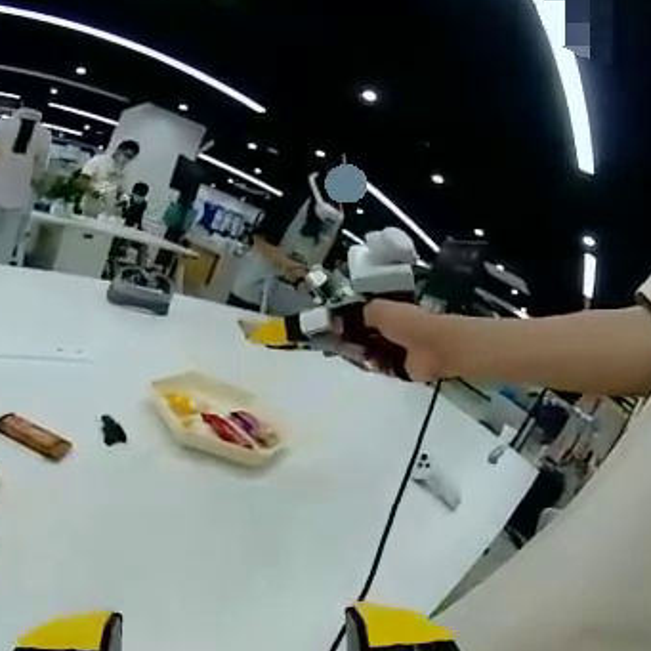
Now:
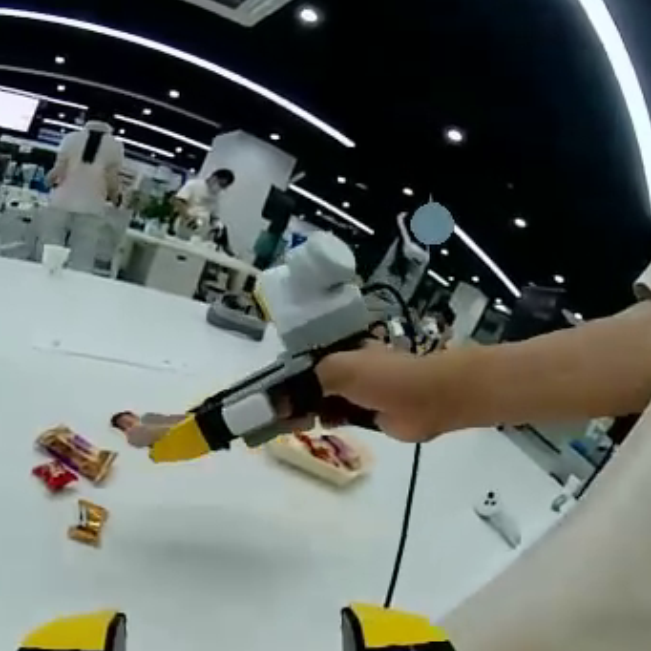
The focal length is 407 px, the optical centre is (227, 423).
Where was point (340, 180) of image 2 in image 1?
[251, 146]
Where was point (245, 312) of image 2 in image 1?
[150, 286]
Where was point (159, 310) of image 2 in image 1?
[58, 294]
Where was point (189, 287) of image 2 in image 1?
[97, 266]
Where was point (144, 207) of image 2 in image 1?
[49, 187]
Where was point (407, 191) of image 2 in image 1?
[320, 154]
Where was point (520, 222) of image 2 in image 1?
[438, 178]
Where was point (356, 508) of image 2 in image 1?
[273, 488]
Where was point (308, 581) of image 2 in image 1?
[222, 585]
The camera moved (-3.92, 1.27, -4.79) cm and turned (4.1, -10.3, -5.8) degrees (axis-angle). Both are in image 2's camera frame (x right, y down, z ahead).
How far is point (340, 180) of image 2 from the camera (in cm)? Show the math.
In image 1: (251, 146)
Lens distortion: too large to triangulate
Estimated depth ≈ 514.6 cm
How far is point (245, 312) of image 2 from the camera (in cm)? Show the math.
In image 1: (150, 286)
Lens distortion: too large to triangulate
Estimated depth ≈ 109.6 cm
